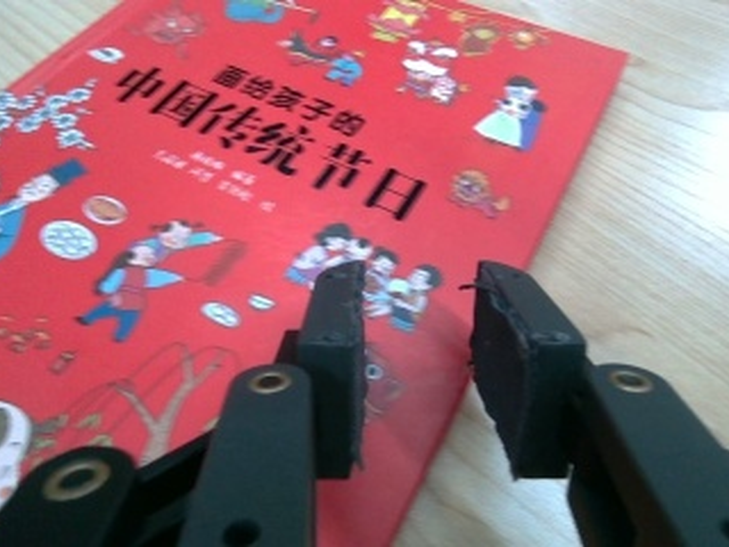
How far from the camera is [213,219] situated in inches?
5.36

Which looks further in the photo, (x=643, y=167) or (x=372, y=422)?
(x=643, y=167)

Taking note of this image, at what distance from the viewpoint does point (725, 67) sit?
173 mm

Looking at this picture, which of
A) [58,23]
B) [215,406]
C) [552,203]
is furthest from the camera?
[58,23]

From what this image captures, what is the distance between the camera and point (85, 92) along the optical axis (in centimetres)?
16.5

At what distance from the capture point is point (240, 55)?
0.170 metres

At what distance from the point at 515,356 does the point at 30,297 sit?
120 millimetres

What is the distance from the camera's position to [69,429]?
0.361 feet

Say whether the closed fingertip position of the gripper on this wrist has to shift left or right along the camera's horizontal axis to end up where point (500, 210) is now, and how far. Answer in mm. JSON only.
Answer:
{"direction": "right", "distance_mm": 25}

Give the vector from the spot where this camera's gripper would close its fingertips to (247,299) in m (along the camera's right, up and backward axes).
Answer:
(-0.041, 0.000, -0.012)

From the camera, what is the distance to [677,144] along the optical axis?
0.156 metres

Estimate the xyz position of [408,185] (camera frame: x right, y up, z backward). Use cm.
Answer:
(1.3, 2.5, -13.9)

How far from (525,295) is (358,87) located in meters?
0.104

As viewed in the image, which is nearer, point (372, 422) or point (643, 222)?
point (372, 422)

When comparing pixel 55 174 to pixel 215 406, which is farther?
pixel 55 174

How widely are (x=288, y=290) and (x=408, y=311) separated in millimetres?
30

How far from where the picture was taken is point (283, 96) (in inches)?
6.25

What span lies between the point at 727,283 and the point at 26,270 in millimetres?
188

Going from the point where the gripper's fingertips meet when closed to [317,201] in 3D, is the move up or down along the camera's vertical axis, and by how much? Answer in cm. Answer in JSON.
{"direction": "up", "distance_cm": 2.6}

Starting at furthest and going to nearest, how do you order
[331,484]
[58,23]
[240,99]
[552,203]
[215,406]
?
[58,23] > [240,99] > [552,203] > [215,406] > [331,484]

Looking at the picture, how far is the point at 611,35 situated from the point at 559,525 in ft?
0.569

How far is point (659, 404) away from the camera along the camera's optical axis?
0.203ft

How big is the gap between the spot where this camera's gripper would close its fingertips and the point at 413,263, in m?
0.017

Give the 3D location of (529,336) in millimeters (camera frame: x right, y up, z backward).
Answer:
(24, -9, -70)

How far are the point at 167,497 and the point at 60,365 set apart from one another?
7.2cm

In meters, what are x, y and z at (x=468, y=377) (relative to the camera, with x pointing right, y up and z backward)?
(0.024, -0.024, -0.113)

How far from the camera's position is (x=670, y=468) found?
0.052 metres
